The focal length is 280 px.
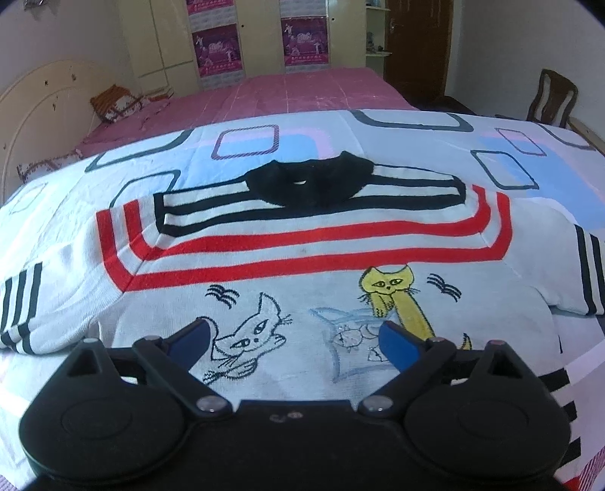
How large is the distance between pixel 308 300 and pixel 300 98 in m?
1.27

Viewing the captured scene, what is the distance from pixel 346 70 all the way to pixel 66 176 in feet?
5.86

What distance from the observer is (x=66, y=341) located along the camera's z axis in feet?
0.63

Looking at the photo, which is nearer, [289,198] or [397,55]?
[289,198]

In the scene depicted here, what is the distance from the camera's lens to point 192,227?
291mm

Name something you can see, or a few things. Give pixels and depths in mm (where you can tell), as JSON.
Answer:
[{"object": "wooden chair", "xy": [552, 98]}, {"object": "pink bed", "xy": [265, 94], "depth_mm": 1272}, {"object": "small white sweater", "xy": [303, 264], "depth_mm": 245}, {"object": "black collar", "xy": [310, 181], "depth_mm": 321}]

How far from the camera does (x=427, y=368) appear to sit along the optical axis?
7.4 cm

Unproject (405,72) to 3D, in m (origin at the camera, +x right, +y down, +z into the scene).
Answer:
(1.208, -2.026, 2.431)

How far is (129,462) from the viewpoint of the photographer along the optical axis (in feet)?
0.12

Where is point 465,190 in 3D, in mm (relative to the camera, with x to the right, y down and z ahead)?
(209, -81, 294)

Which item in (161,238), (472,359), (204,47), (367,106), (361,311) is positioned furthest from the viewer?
(204,47)

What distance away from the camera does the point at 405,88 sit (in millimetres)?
2577

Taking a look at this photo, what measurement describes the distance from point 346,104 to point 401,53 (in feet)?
6.84

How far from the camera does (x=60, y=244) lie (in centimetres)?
30.2

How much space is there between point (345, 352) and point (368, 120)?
1.392 ft

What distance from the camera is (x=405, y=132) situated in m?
0.42

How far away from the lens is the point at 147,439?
0.04 meters

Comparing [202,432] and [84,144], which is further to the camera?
[84,144]
